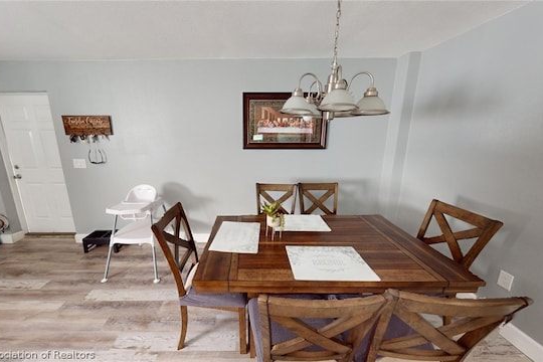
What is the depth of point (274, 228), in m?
1.387
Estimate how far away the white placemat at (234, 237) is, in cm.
139.3
